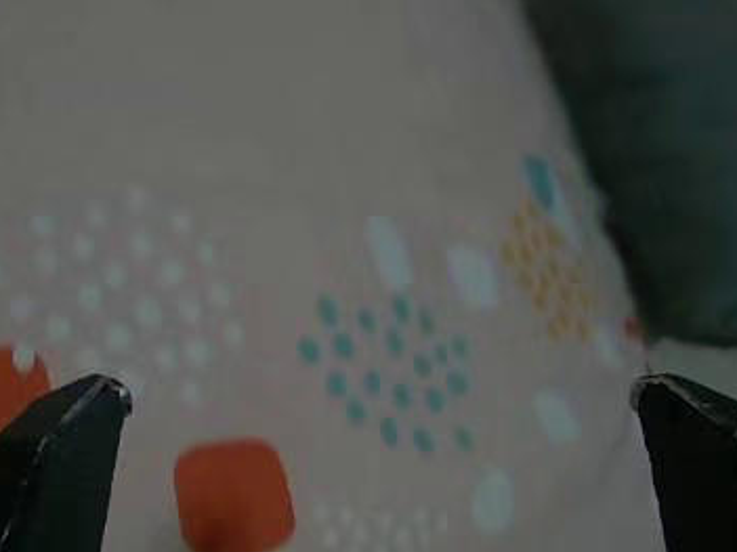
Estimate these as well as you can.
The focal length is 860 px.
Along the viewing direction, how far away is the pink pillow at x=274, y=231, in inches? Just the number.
10.2
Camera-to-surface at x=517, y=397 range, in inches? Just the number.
11.5
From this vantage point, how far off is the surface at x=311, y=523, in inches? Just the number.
8.7
